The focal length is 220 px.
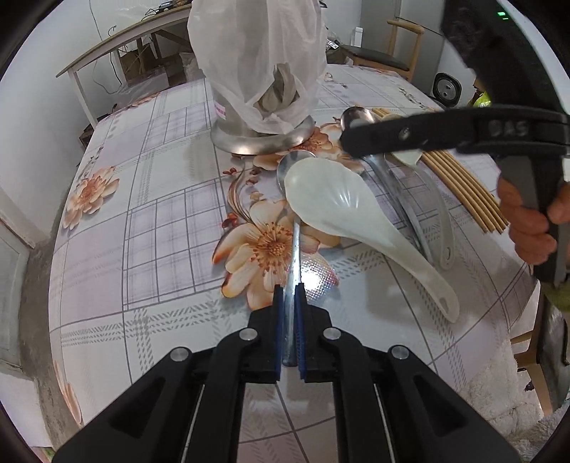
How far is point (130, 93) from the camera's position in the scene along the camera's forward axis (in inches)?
27.36

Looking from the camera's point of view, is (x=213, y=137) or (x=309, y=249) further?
(x=213, y=137)

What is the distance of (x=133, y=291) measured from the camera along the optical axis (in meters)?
0.131

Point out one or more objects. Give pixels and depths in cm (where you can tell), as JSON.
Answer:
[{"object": "floral tablecloth", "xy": [142, 214], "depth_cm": 16.7}, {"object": "steel container", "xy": [263, 137]}, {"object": "chair", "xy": [384, 58]}, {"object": "white plastic bag", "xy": [257, 64], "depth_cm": 12.2}, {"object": "slim metal spoon", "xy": [294, 245], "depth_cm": 14.8}, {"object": "larger metal spoon", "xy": [356, 114], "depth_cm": 18.7}]

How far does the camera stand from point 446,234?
143 mm

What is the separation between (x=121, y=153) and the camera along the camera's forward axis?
0.225 meters

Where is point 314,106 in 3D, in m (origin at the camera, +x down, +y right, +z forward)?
(-0.120, 0.026, 0.170)

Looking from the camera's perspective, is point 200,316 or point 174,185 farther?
point 174,185

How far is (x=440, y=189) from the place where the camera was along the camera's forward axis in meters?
0.182

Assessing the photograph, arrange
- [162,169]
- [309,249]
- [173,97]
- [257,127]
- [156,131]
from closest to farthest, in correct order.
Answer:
1. [309,249]
2. [257,127]
3. [162,169]
4. [156,131]
5. [173,97]

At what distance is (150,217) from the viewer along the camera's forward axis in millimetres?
165

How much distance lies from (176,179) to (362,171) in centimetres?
17.7

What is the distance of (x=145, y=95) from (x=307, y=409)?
1274 millimetres

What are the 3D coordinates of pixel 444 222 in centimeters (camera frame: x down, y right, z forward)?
(-1.4, 13.3, 14.8)

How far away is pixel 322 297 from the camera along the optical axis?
0.131 meters

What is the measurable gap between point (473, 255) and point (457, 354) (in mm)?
90

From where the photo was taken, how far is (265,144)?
0.198 m

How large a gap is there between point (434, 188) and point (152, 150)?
319 millimetres
